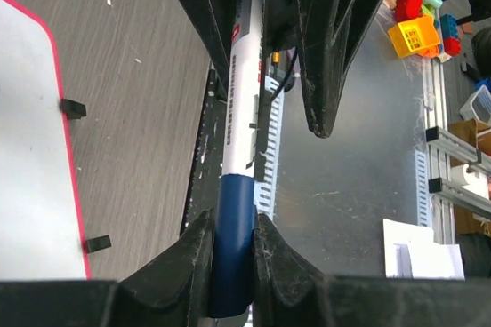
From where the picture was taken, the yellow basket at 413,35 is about 0.81 m away.
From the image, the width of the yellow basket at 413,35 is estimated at 0.07 m.
